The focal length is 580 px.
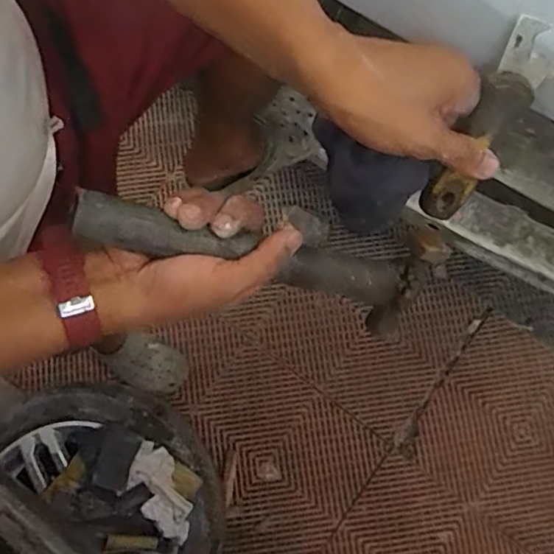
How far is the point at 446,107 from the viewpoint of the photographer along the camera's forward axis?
1.236 ft

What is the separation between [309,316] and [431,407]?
1.137 feet

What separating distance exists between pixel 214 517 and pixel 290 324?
0.466 metres

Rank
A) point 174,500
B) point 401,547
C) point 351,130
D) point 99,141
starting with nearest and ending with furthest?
point 351,130 → point 99,141 → point 174,500 → point 401,547

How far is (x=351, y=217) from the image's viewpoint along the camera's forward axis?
1.542ft

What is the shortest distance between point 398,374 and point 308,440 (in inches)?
10.14

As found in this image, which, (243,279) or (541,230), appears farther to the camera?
(541,230)

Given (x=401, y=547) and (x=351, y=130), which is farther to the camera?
(x=401, y=547)

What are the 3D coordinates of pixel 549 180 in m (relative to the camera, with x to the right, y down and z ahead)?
(0.369, -0.131, 0.789)

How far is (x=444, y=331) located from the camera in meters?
1.382

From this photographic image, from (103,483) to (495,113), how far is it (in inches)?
39.04

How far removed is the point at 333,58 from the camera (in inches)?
13.70

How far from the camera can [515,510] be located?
1.286m

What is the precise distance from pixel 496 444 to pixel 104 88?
3.805 ft

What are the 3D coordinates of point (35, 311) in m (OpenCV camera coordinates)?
(-0.149, 0.021, 0.361)

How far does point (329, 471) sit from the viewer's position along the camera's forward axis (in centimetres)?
130.8

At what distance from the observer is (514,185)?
82.8 centimetres

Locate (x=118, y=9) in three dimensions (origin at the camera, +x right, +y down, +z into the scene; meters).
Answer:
(-0.139, -0.233, 0.509)

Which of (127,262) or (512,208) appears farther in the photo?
(512,208)

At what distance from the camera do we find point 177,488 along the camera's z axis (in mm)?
1078

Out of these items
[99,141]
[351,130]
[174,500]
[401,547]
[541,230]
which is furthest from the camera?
[401,547]

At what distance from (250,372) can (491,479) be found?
589 millimetres

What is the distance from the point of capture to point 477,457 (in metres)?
1.303
